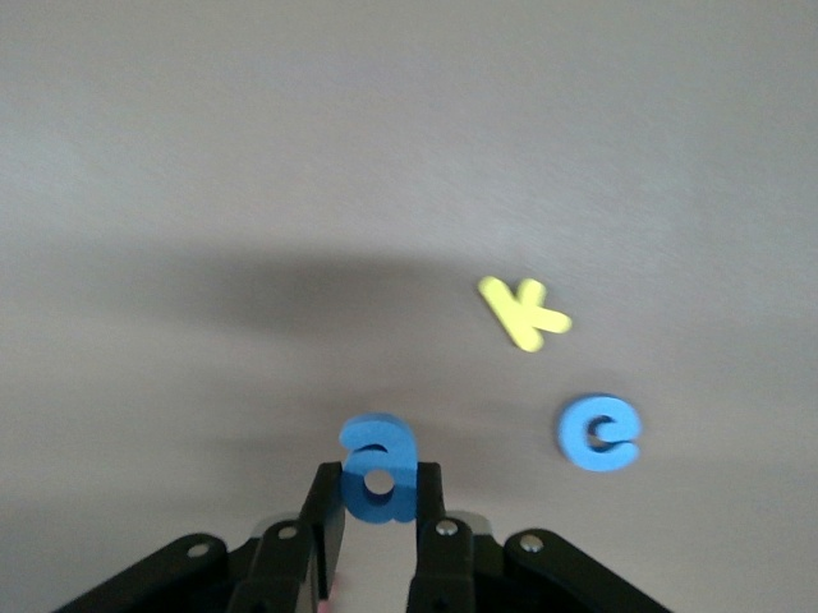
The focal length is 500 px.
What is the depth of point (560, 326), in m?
0.194
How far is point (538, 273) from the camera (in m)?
0.198
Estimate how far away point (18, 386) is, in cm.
20.8
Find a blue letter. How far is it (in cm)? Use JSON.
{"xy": [378, 441], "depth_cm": 14.3}
